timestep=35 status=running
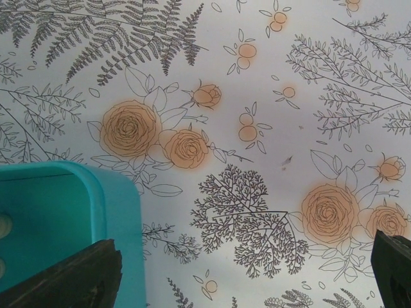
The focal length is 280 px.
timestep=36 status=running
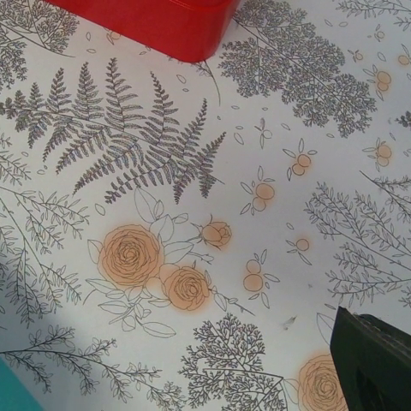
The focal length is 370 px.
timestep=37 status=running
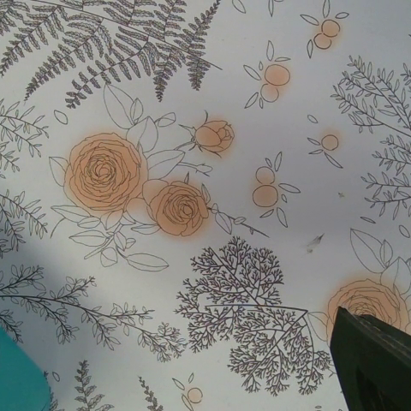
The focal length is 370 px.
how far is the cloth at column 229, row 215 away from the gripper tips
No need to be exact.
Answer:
roughly 10 cm
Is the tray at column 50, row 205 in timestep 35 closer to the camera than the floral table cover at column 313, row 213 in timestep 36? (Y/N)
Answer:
Y
